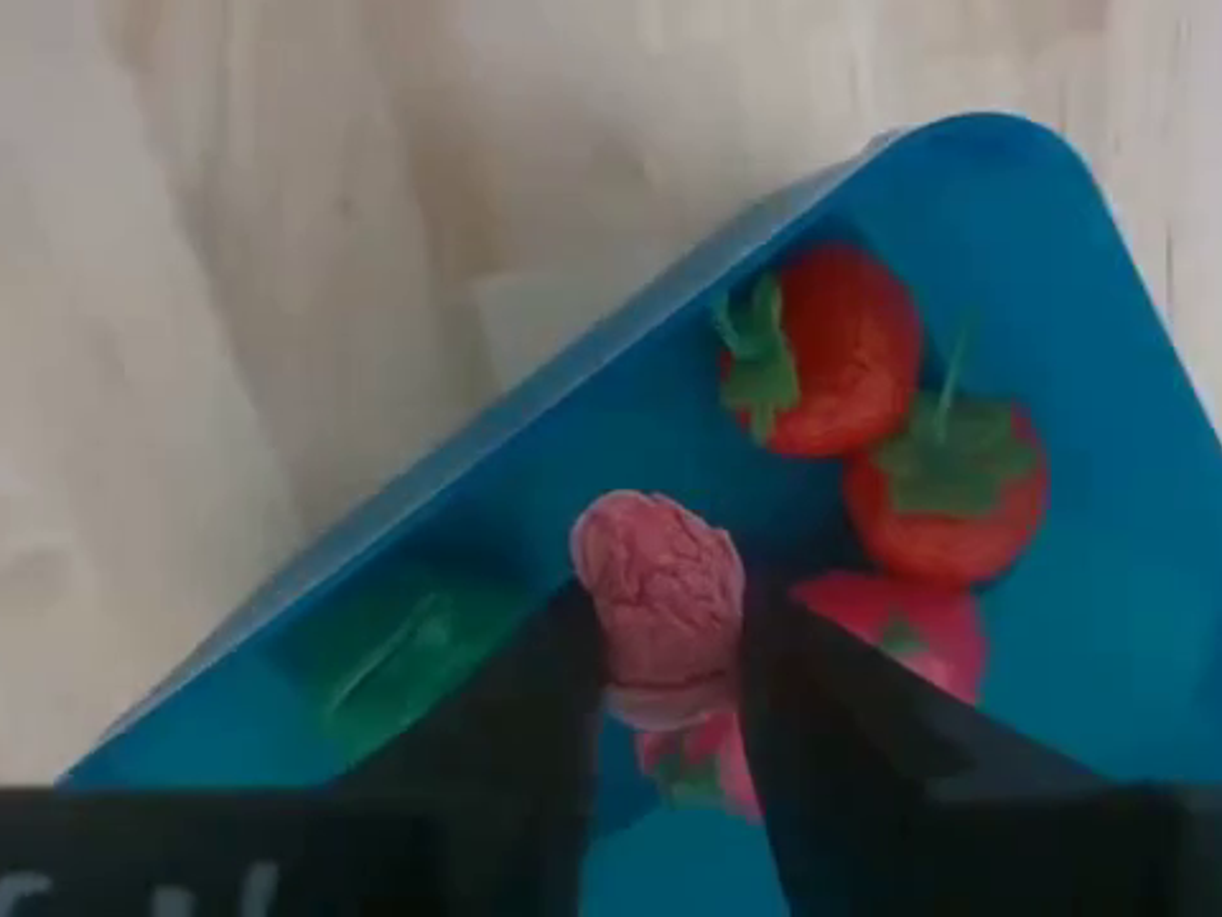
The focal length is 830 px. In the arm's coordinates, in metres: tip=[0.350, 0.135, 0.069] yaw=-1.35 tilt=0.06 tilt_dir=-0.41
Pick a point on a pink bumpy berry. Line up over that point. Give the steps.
Pink bumpy berry: at (658, 587)
Going straight down, the gripper lands at: (675, 602)
Offset right in the image ≈ -0.003 m
Offset up in the image ≈ 0.008 m
Image right, in the arm's axes = (cos(yaw), sin(yaw)) = (cos(-1.35), sin(-1.35)) = (0.219, -0.976)
Image up, in the arm's axes = (-sin(yaw), cos(yaw)) = (0.976, 0.219)
Move = offset right * image right + offset up * image up = -0.003 * (0.219, -0.976) + 0.008 * (0.976, 0.219) = (0.007, 0.005) m
Target = tip + move = (0.350, 0.135) + (0.007, 0.005) = (0.357, 0.140) m
Distance to move = sqrt(0.007^2 + 0.005^2) = 0.009 m
Lined up before the move (within 0.02 m)? 0.009 < 0.02, so yes
